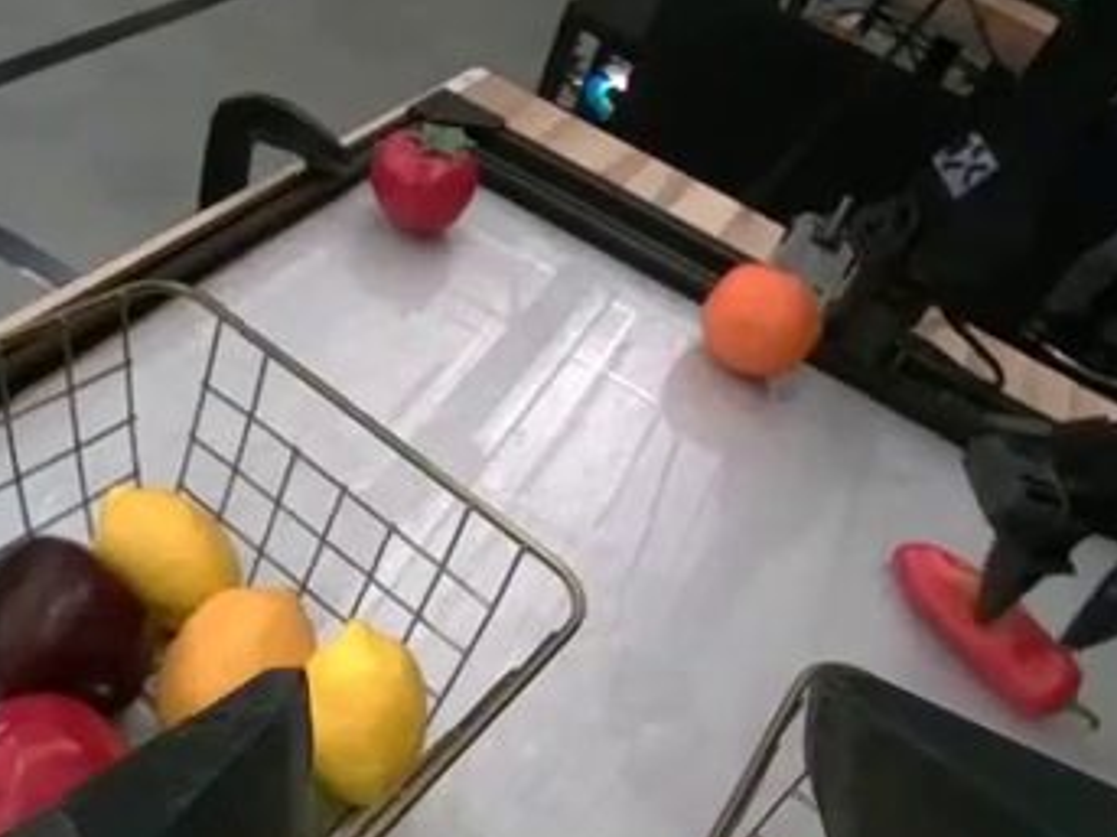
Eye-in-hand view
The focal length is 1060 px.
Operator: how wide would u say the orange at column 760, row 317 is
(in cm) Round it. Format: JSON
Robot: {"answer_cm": 7}
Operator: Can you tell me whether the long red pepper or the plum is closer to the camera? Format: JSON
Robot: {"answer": "plum"}
